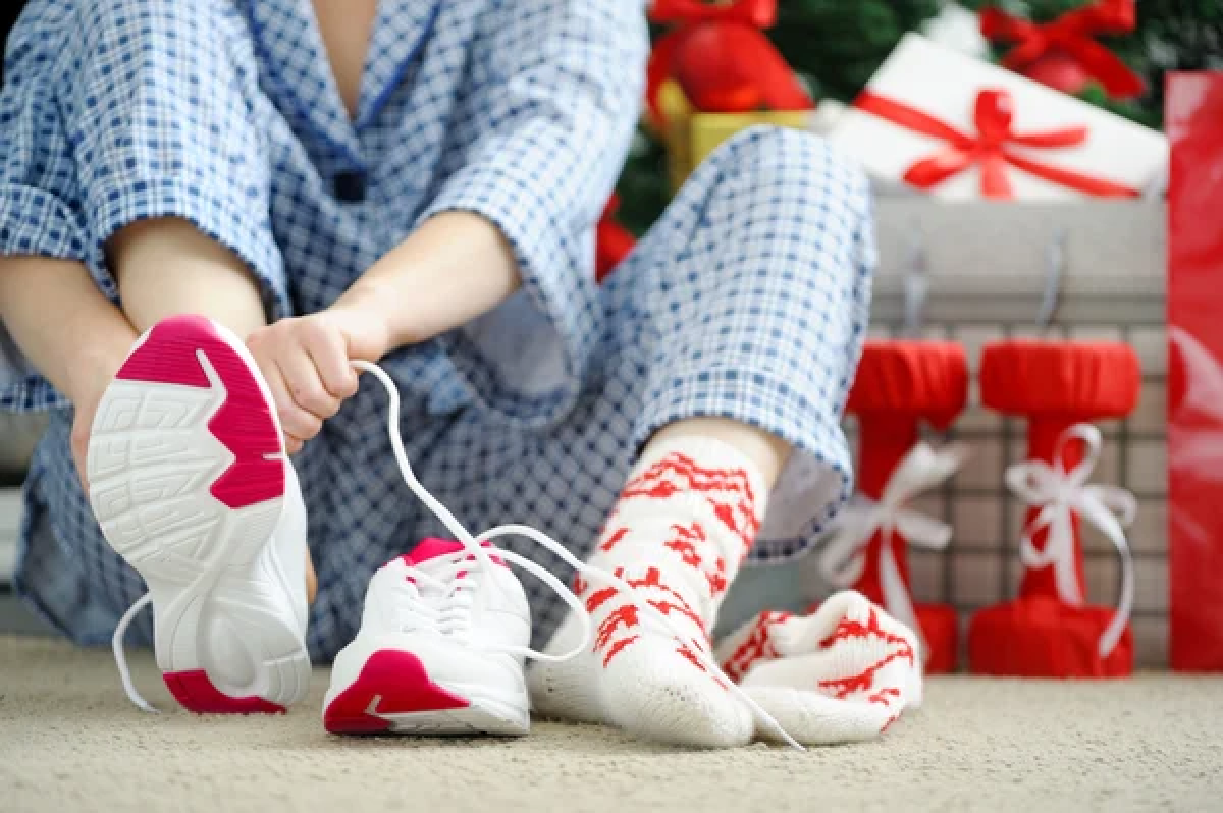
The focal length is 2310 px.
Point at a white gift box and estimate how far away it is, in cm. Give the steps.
Position in the image: (1012, 166)
Endpoints: (848, 109), (1162, 166)
Span in the image = √((1162 − 848)² + (166 − 109)²) = 319 px
True span ≈ 29.6 cm
Depth = focal length × true span ÷ span in the image = 2310 × 29.6 ÷ 319 = 214.3 cm
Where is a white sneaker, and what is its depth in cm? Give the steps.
Position in the image: (206, 520)
Endpoints: (166, 320), (247, 712)
Span in the image = √((247 − 166)² + (712 − 320)²) = 400 px
True span ≈ 24.3 cm
Depth = focal length × true span ÷ span in the image = 2310 × 24.3 ÷ 400 = 140.3 cm
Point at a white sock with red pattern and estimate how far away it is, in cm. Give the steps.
Position in the image: (679, 581)
Endpoints: (626, 728), (708, 439)
Span in the image = √((708 − 626)² + (728 − 439)²) = 300 px
True span ≈ 19.3 cm
Depth = focal length × true span ÷ span in the image = 2310 × 19.3 ÷ 300 = 148.6 cm
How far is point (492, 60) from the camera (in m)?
1.824
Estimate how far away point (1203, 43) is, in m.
2.873
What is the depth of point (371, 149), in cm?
181.5
